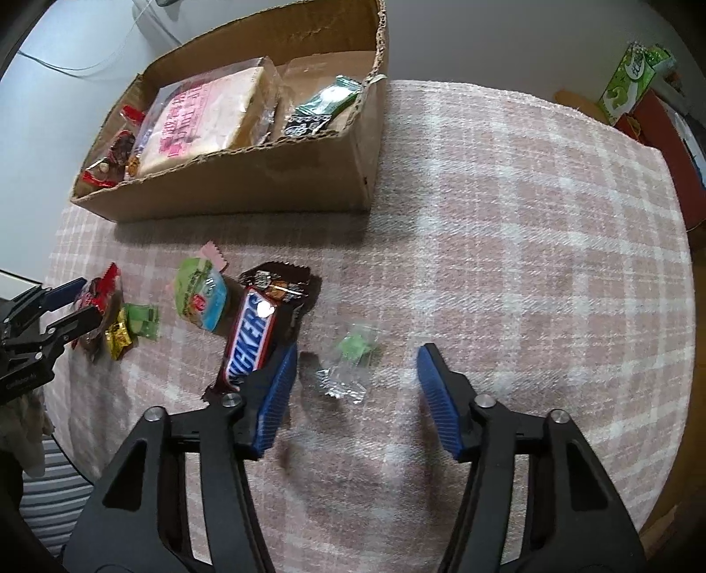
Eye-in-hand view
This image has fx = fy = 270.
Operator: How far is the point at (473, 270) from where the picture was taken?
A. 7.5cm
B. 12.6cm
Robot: B
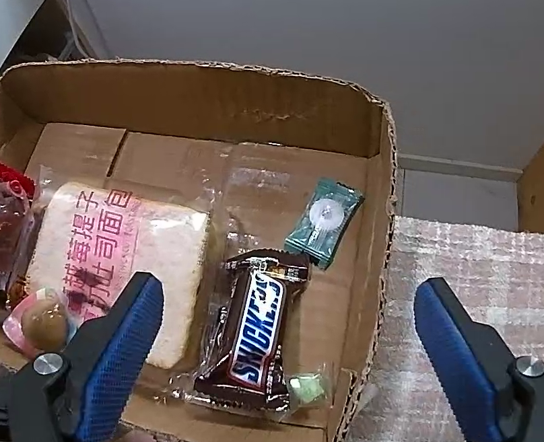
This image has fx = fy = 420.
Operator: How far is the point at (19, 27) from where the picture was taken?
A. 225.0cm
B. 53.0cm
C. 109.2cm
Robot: B
